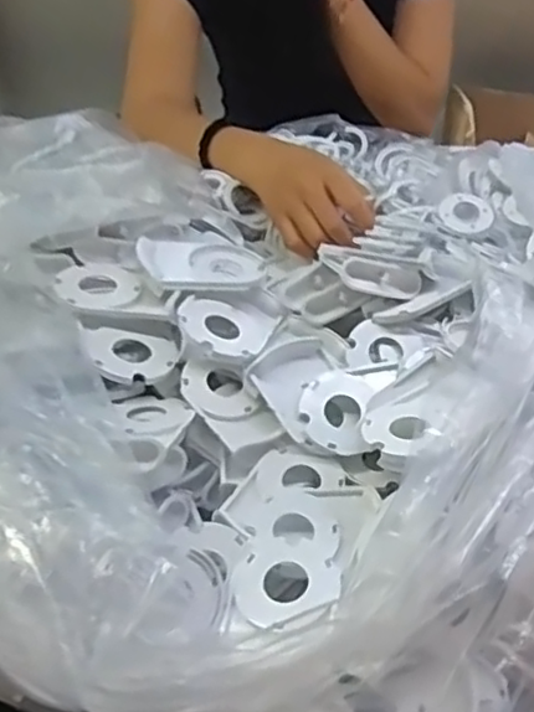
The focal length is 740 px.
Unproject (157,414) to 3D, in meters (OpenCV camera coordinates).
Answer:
(-0.064, 0.041, 0.476)

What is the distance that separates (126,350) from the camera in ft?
1.670

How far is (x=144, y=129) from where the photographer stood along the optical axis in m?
0.877

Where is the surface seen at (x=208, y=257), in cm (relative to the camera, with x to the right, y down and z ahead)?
(-3.5, -6.3, 54.5)

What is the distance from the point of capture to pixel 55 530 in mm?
338

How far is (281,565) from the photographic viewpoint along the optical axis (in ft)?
1.280

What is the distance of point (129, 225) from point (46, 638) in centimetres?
33.6

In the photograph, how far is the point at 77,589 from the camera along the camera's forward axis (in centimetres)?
32.9

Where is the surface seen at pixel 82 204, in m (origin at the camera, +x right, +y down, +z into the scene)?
(-0.106, -0.087, 0.499)

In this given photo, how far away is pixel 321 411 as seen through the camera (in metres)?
0.468

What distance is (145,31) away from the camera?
925 mm

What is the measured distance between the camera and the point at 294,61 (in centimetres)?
108.0

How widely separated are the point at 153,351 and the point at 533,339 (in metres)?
0.241

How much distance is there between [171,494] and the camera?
43.9cm
